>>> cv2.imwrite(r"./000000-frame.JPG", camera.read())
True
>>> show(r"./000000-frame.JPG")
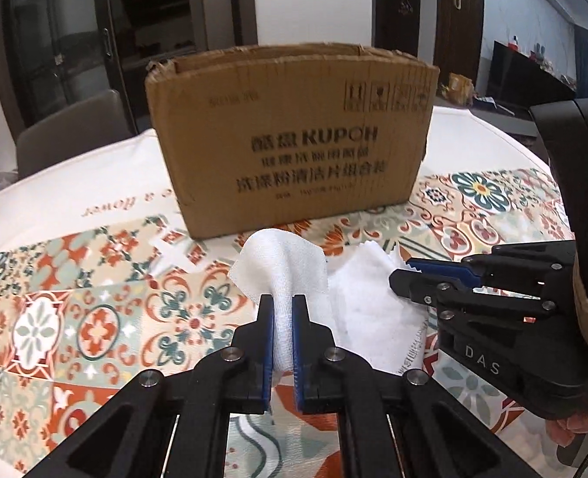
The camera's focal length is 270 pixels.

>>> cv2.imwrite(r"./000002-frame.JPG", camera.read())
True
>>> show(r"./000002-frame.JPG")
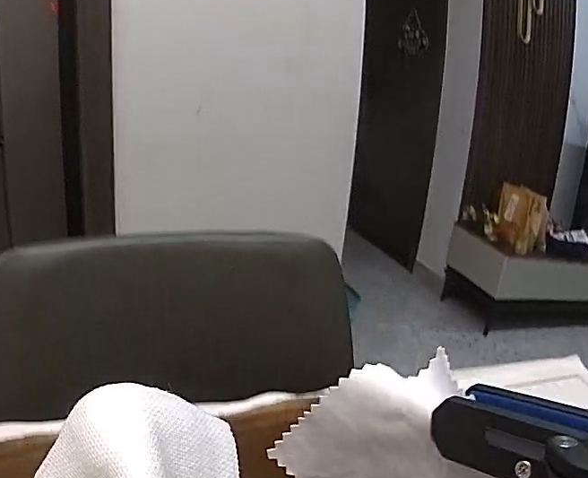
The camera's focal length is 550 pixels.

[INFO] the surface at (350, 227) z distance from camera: 139.6 inches.
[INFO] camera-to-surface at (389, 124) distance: 123.8 inches.
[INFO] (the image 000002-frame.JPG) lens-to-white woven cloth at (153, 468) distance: 4.5 inches.
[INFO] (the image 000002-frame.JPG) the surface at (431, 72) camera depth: 108.8 inches.
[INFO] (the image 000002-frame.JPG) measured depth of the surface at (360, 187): 135.7 inches.
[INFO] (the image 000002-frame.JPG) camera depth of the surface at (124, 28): 42.0 inches.
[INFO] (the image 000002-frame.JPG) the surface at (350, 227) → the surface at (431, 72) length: 46.9 inches.
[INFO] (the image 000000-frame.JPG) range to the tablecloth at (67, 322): 6.6 inches.
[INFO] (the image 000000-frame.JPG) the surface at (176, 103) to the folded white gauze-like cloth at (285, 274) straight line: 5.0 inches.
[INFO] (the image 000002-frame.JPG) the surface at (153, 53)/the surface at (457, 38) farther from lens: The surface at (457, 38).
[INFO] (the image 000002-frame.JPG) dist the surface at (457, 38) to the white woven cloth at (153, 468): 108.7 inches.
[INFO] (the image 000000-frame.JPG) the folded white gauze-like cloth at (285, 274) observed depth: 5.0 inches.
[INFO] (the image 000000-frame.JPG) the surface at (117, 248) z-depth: 9.2 inches.
